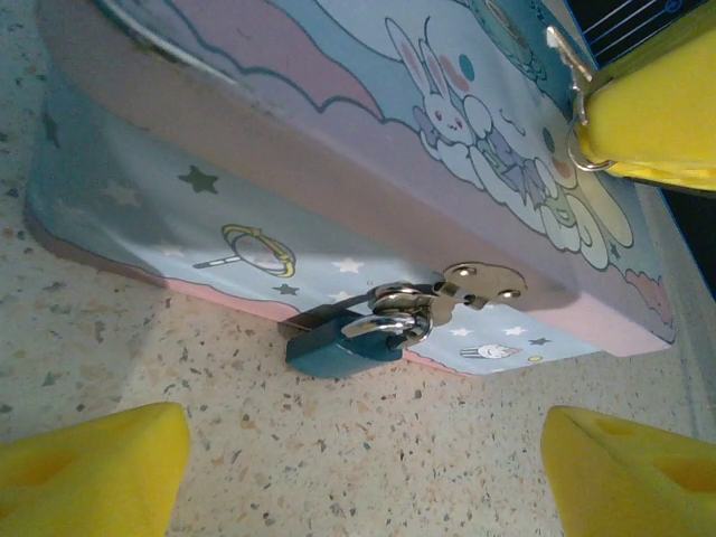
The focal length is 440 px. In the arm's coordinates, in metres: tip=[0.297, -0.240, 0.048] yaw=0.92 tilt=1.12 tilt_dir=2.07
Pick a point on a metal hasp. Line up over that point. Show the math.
Metal hasp: at (480, 281)
Going straight down, the gripper lands at: (274, 442)
Error right in the image ~ 0.007 m
Error up in the image ~ 0.027 m
Image right, in the arm's axes = (cos(yaw), sin(yaw)) = (cos(0.92), sin(0.92)) = (0.606, 0.796)
Image up, in the arm's axes = (-sin(yaw), cos(yaw)) = (-0.796, 0.606)
Move = error right * image right + error up * image up = 0.007 * (0.606, 0.796) + 0.027 * (-0.796, 0.606) = (-0.017, 0.022) m
Target = tip + move = (0.297, -0.240) + (-0.017, 0.022) = (0.280, -0.218) m
Length of the move = sqrt((-0.017)**2 + 0.022**2) = 0.028 m
Lined up to begin with (within 0.02 m)? 0.028 >= 0.02, so no
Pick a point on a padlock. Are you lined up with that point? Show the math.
Padlock: at (341, 345)
Going straight down, the gripper lands at: (274, 442)
Error right in the image ~ 0.002 m
Error up in the image ~ 0.022 m
Image right, in the arm's axes = (cos(yaw), sin(yaw)) = (cos(0.92), sin(0.92)) = (0.606, 0.796)
Image up, in the arm's axes = (-sin(yaw), cos(yaw)) = (-0.796, 0.606)
Move = error right * image right + error up * image up = 0.002 * (0.606, 0.796) + 0.022 * (-0.796, 0.606) = (-0.016, 0.015) m
Target = tip + move = (0.297, -0.240) + (-0.016, 0.015) = (0.281, -0.225) m
Length of the move = sqrt((-0.016)**2 + 0.015**2) = 0.022 m
Lined up (within 0.02 m)? 0.022 >= 0.02, so no
